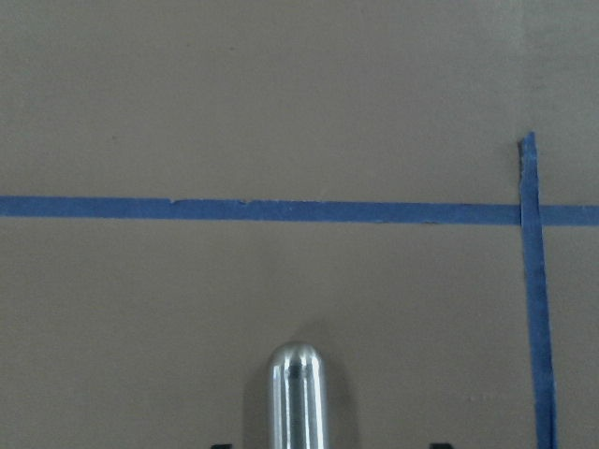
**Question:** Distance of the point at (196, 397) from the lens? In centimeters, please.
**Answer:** 18.8

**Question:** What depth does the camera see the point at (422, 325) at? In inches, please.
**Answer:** 7.7

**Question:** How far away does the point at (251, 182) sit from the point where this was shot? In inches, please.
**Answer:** 8.0

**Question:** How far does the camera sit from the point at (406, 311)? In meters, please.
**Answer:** 0.196

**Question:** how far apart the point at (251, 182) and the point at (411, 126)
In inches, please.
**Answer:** 3.2

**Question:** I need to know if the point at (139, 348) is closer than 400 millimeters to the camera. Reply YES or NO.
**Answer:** YES.

